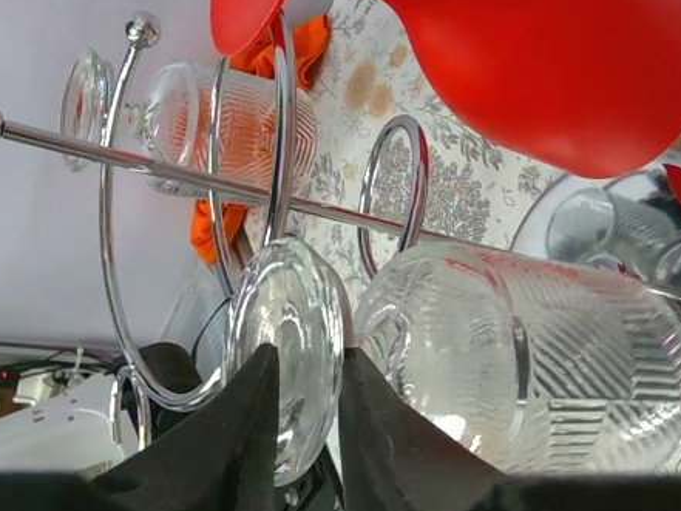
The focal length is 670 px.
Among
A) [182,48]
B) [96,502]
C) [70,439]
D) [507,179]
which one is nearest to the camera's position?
[96,502]

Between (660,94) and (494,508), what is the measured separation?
0.240 m

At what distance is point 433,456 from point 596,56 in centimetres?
19.1

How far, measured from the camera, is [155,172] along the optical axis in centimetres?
22.5

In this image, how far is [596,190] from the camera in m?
0.362

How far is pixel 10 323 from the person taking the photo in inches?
33.08

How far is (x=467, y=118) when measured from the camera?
25.4 centimetres

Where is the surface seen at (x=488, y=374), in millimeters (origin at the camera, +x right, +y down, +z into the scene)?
(39, 31, 176)

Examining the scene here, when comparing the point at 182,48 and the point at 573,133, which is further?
the point at 182,48

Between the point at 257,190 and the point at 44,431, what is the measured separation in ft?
1.237

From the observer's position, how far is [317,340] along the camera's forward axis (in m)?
0.151

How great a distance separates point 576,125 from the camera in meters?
0.246

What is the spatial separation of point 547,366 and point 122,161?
0.480 feet

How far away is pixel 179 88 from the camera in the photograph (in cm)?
32.0

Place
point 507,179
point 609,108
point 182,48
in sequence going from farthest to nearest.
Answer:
point 182,48, point 507,179, point 609,108

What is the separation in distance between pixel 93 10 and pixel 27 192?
223 mm

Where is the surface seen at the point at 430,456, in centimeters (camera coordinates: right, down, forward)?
(1.1, 2.5, 8.2)

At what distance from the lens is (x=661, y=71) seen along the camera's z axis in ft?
0.785

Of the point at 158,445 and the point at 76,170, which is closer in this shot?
the point at 158,445

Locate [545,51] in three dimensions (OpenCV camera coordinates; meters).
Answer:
(0.069, -0.068, 0.228)

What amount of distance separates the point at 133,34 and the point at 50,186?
547 mm

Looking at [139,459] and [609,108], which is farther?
[609,108]

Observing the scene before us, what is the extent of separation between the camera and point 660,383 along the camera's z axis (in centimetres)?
20.4
